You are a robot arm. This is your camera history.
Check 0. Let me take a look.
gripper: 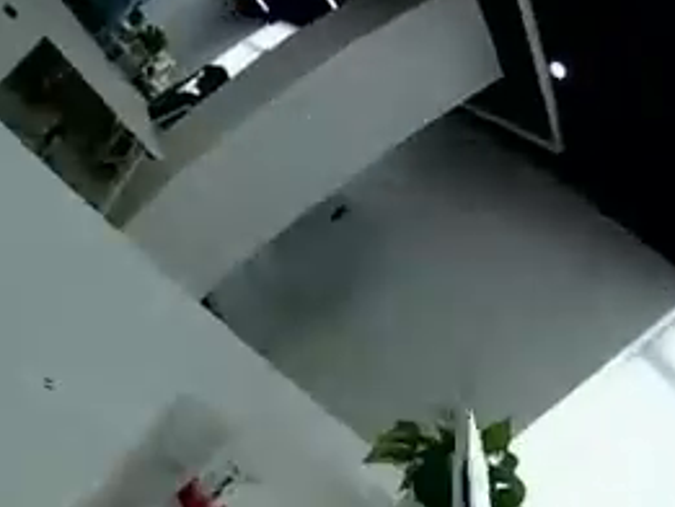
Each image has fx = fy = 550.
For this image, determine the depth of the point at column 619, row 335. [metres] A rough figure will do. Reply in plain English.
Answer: The point at column 619, row 335 appears at a camera distance of 2.5 m.
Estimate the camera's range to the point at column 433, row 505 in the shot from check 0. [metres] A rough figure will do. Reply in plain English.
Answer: From the lens, the point at column 433, row 505 in the shot from check 0 is about 1.0 m away.
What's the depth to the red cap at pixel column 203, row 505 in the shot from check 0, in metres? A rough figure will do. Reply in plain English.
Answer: The red cap at pixel column 203, row 505 in the shot from check 0 lies at roughly 0.3 m from the camera.
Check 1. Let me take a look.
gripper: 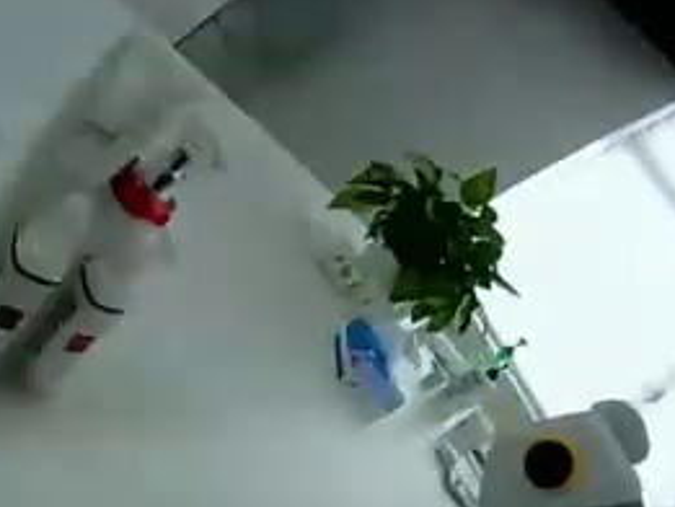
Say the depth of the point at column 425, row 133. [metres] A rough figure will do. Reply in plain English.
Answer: Seen from the camera, the point at column 425, row 133 lies at a depth of 2.7 m.
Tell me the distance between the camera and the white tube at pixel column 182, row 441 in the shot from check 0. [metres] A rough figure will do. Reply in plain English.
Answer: The range from the camera to the white tube at pixel column 182, row 441 in the shot from check 0 is 0.3 m.
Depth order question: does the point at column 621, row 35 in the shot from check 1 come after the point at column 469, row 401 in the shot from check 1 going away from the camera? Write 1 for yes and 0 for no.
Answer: 1
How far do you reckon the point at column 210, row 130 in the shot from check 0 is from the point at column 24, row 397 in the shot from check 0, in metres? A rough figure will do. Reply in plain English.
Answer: A straight line from the point at column 210, row 130 in the shot from check 0 to the point at column 24, row 397 in the shot from check 0 would be 2.5 m long.
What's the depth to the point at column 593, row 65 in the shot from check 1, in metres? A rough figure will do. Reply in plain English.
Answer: The distance between the lens and the point at column 593, row 65 in the shot from check 1 is 2.6 m.
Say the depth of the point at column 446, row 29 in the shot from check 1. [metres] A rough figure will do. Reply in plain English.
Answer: The camera's distance to the point at column 446, row 29 in the shot from check 1 comes out to 2.9 m.
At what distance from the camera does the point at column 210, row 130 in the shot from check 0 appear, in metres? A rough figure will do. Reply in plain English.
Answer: The range from the camera to the point at column 210, row 130 in the shot from check 0 is 2.8 m.
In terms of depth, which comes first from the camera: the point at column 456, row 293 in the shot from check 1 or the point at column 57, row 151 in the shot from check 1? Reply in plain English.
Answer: Between the point at column 456, row 293 in the shot from check 1 and the point at column 57, row 151 in the shot from check 1, the lens is nearest to the point at column 57, row 151 in the shot from check 1.
